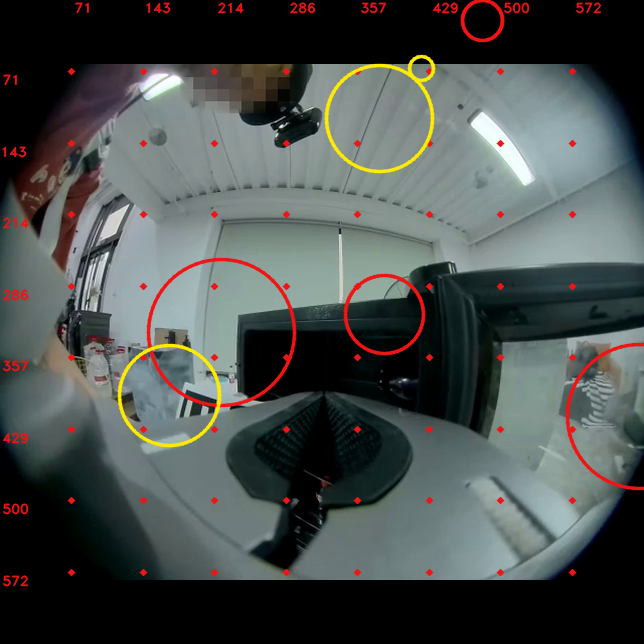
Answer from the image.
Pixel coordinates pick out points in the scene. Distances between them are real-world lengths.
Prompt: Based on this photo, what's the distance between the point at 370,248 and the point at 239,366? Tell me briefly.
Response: I'd say 2.24 metres.

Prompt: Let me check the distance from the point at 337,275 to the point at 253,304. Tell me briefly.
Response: They're about 1.14 metres apart.

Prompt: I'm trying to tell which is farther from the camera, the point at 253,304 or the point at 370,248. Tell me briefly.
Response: The point at 370,248 is more distant.

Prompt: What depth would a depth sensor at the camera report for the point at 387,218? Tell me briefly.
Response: It's about 1.86 metres away.

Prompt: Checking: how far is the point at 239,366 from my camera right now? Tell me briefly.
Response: Roughly 0.30 metres from the viewpoint.

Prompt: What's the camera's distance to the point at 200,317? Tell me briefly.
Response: 1.54 metres, roughly.

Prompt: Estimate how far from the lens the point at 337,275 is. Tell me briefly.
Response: I'd estimate 1.94 metres.

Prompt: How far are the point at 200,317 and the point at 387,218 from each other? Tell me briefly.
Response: ~2.82 metres

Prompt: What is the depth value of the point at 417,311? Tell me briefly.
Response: Somewhere near 0.13 metres.

